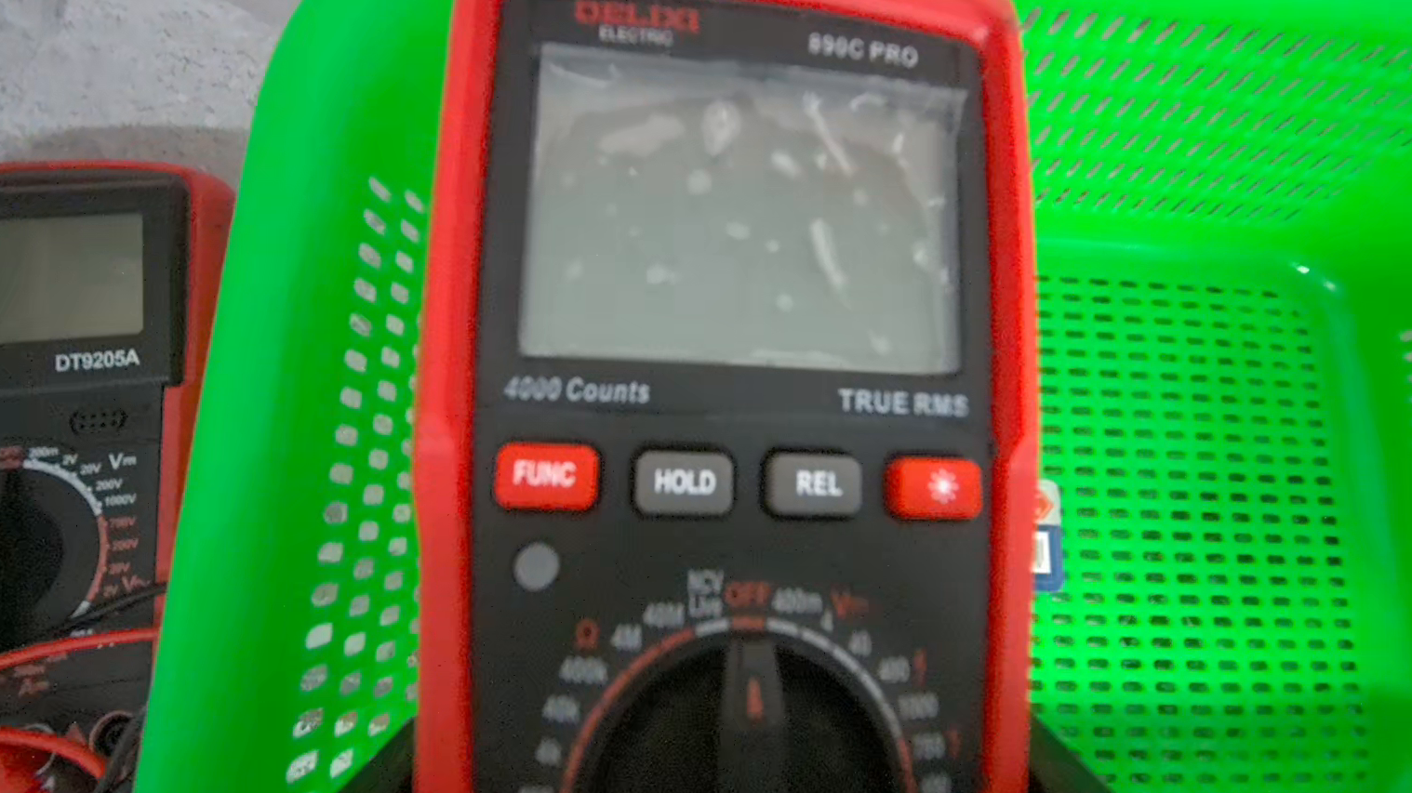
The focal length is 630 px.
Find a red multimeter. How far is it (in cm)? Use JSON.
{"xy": [730, 383], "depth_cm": 7.1}
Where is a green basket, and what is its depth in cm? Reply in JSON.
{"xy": [1325, 112], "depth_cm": 17.4}
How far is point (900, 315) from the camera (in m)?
0.074
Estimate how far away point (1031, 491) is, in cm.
7.3
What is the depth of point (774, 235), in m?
0.074
